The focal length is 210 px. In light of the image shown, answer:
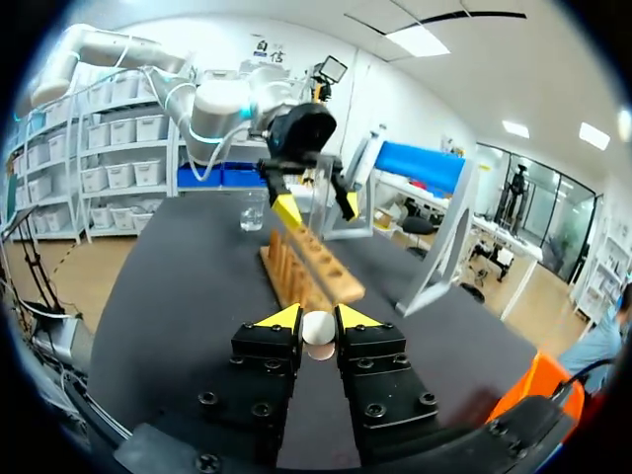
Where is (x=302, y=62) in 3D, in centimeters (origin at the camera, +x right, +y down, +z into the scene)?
(-21.6, -205.3, 192.8)

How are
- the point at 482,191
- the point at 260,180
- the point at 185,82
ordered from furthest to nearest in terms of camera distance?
the point at 482,191 → the point at 260,180 → the point at 185,82

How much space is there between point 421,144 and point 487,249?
86.88 inches

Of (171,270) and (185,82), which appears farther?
(185,82)

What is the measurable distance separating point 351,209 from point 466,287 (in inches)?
62.74

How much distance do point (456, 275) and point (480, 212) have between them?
397.6 centimetres

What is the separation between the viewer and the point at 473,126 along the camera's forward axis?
3.90m

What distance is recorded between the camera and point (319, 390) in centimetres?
17.9

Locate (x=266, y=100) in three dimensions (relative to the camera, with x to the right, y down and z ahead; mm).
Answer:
(-93, -223, 298)

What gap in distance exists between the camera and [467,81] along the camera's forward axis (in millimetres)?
1959

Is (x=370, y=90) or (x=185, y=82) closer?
(x=185, y=82)

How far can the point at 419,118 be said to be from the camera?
3076 mm

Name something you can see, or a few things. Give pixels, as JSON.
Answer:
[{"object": "small glass beaker", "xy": [252, 214]}, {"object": "small white stopper", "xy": [318, 329]}]

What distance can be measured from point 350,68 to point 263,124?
2834 millimetres

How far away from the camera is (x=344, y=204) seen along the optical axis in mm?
300

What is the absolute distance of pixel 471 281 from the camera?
6.284 feet

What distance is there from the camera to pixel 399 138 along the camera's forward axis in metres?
3.07

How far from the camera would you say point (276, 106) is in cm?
28.8
